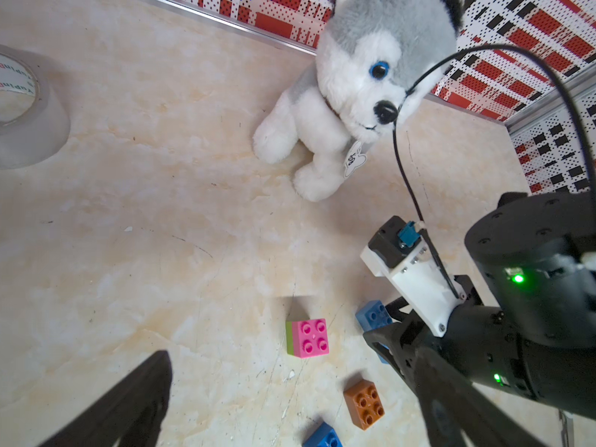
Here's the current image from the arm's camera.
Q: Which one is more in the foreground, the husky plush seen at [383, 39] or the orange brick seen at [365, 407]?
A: husky plush
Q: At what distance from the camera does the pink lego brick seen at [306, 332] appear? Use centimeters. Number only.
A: 25
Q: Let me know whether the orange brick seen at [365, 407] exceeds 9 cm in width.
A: nope
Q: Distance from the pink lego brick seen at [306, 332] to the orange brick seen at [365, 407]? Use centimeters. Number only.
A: 10
